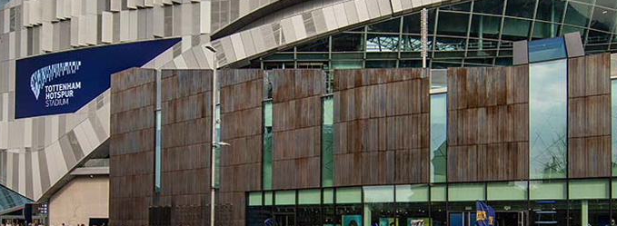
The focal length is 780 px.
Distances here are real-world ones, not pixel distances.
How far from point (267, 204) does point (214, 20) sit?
19327 millimetres

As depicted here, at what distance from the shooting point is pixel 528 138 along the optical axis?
30.7 metres

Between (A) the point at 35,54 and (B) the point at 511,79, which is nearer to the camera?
(B) the point at 511,79

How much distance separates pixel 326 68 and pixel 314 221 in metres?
13.2

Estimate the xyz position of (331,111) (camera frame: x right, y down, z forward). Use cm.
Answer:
(113, -9, 3846)

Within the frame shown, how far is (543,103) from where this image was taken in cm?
3047

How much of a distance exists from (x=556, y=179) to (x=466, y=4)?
17615 millimetres

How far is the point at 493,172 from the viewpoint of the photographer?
3162 cm

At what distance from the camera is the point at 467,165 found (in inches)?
1273

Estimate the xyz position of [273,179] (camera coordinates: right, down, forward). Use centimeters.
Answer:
(-181, 348, 4079)

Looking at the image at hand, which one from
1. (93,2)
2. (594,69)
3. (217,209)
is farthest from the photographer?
(93,2)

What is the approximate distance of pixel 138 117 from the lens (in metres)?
51.1

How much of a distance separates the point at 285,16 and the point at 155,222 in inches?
649

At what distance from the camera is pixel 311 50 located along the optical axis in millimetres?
48992

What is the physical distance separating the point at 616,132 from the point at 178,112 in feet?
89.6

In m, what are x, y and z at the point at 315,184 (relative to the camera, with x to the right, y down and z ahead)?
(0.36, 3.57, 38.57)

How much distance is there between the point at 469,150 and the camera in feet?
106

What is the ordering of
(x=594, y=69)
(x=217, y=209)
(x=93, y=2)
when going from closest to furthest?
(x=594, y=69), (x=217, y=209), (x=93, y=2)

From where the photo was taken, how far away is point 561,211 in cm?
2983

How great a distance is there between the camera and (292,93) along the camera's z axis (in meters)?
40.2

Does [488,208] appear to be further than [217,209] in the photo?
No

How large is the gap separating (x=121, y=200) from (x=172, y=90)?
9.14 metres

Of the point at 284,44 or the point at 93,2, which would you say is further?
the point at 93,2
